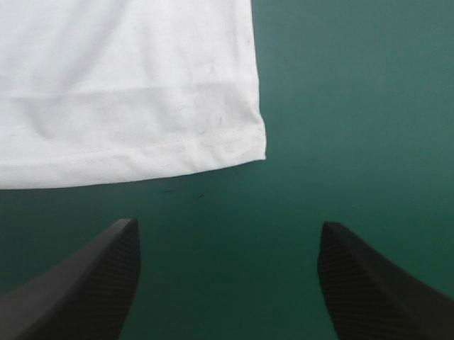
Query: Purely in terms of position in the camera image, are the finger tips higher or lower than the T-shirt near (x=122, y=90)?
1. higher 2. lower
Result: 2. lower
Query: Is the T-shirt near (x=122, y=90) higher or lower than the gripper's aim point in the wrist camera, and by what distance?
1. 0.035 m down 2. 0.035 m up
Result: 2. 0.035 m up
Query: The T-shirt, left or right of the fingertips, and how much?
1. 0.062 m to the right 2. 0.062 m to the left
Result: 2. 0.062 m to the left
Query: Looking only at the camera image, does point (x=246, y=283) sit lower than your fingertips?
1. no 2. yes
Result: 2. yes
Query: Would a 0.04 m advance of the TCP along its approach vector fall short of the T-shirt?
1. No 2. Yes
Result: 2. Yes
